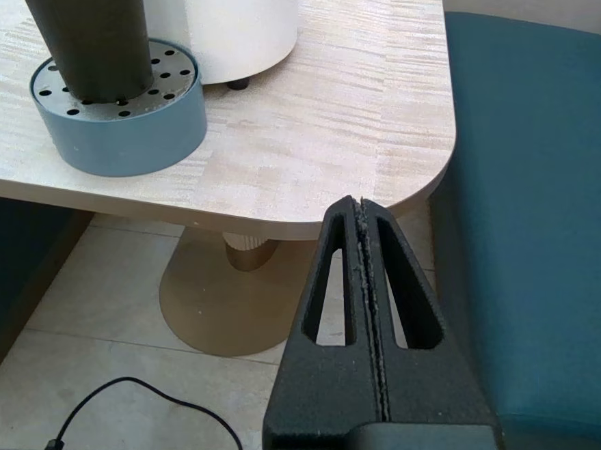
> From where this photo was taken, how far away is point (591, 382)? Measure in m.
Around 0.54 metres.
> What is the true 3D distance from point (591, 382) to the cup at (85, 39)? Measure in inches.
Around 26 inches.
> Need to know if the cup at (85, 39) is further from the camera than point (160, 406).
No.
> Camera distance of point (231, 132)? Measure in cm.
Around 37 centimetres.
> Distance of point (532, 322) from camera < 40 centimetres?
No.
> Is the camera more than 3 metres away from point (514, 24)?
No.
